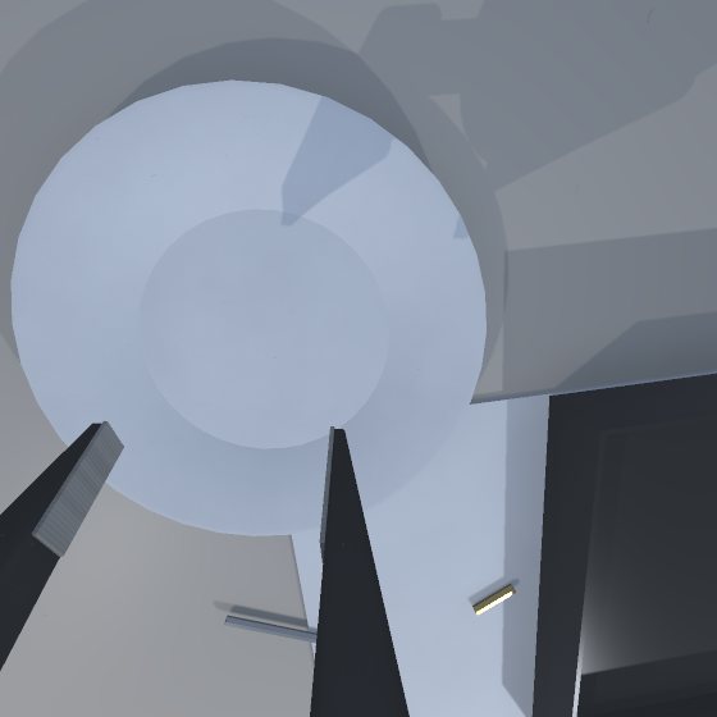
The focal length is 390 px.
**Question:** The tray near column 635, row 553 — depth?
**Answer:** 270 millimeters

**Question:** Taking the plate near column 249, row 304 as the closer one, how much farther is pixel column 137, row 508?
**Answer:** 35 millimeters

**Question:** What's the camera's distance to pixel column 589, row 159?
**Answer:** 196 millimeters

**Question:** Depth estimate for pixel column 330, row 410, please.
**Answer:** 215 millimeters

